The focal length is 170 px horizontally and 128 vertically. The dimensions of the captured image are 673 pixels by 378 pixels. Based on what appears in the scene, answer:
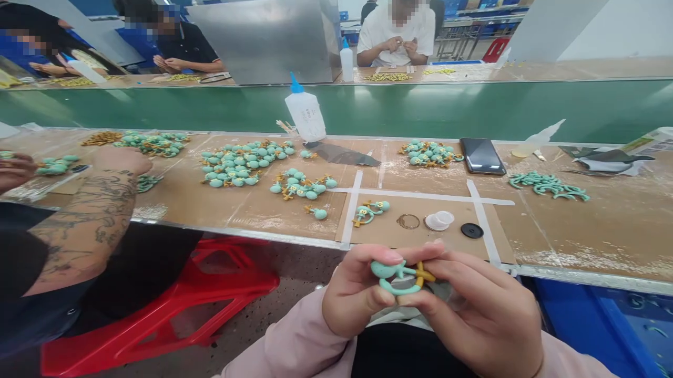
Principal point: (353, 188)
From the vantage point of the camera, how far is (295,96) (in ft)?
1.334

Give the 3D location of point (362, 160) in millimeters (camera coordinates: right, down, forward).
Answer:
(24, -98, 442)

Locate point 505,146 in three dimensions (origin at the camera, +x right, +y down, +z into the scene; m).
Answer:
(0.405, -0.150, 0.445)

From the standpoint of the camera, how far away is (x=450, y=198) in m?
0.338

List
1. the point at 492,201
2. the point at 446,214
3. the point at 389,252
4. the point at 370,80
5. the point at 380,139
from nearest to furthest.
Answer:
the point at 389,252 < the point at 446,214 < the point at 492,201 < the point at 380,139 < the point at 370,80

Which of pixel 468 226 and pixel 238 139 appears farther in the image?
pixel 238 139

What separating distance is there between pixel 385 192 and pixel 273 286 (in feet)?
3.145

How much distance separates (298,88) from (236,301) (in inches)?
40.96

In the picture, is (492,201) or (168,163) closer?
(492,201)

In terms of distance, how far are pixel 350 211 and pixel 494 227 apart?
10.47 inches

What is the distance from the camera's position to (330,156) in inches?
18.15

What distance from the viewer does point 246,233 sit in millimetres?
331

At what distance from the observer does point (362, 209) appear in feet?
1.035

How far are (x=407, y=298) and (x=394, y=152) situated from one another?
425mm

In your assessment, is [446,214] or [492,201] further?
[492,201]

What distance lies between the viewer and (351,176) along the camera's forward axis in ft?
1.336

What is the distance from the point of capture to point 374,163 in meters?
0.434

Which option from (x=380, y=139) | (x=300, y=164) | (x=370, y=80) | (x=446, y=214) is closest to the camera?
(x=446, y=214)

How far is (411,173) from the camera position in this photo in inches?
16.08

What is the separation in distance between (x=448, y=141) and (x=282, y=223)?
1.691 ft

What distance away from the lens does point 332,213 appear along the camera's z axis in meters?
0.344

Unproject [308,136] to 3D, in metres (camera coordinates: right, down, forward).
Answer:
(-0.136, -0.204, 0.496)

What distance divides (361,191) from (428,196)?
14.2 centimetres
